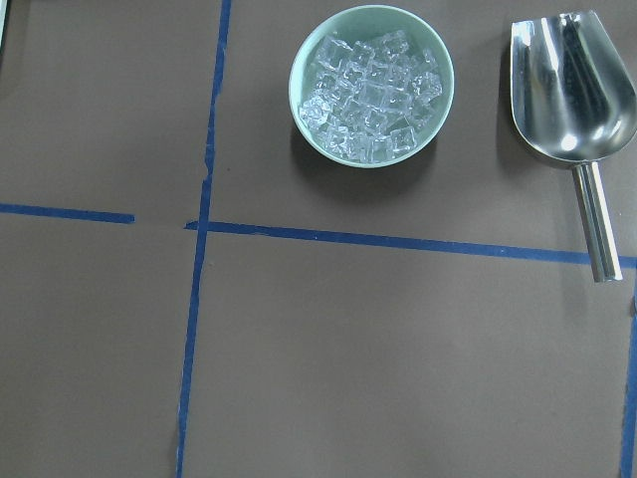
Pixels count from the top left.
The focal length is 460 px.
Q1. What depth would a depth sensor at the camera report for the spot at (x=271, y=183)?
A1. 44.6 centimeters.

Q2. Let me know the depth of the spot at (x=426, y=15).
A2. 43.2 centimeters.

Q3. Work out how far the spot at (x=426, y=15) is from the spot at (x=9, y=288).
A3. 50.0 centimeters.

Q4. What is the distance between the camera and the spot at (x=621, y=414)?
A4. 39.7 centimeters.

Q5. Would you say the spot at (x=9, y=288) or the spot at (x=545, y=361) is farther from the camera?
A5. The spot at (x=9, y=288).

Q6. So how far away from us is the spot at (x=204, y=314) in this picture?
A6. 45.0 centimeters.

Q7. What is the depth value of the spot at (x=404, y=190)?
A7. 42.9 centimeters.

